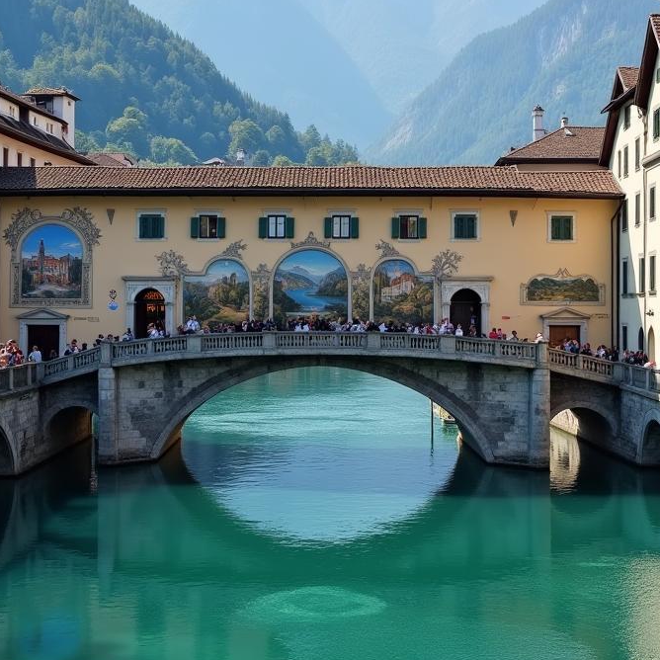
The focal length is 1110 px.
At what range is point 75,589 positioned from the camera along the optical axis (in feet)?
89.8

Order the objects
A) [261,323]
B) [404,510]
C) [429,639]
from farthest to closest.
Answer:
1. [261,323]
2. [404,510]
3. [429,639]

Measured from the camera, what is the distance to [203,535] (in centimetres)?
3337

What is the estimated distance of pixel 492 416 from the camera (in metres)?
41.0

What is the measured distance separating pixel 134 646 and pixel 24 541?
10125 mm

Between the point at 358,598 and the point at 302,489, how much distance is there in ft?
42.1

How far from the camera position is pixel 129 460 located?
136 ft

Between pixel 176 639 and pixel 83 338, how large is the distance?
81.7 feet

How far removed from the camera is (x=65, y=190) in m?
45.1

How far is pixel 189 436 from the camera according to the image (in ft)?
169

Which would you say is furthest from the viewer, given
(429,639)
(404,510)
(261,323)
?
(261,323)

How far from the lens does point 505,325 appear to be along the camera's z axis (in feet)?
153

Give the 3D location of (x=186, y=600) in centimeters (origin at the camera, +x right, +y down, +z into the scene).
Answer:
(-342, 642, 2668)

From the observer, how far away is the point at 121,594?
27.0 meters

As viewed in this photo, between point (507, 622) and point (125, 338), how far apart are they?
2174cm

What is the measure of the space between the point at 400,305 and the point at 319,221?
490 centimetres

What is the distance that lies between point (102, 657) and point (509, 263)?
94.0 feet

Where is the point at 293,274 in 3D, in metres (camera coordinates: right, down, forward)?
(-1.51, -2.35, 46.34)

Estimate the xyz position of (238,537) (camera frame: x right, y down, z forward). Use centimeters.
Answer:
(-269, 612, 3294)

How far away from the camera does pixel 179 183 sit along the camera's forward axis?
151 feet

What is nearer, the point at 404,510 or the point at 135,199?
the point at 404,510

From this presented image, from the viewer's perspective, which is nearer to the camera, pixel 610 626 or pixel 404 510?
pixel 610 626
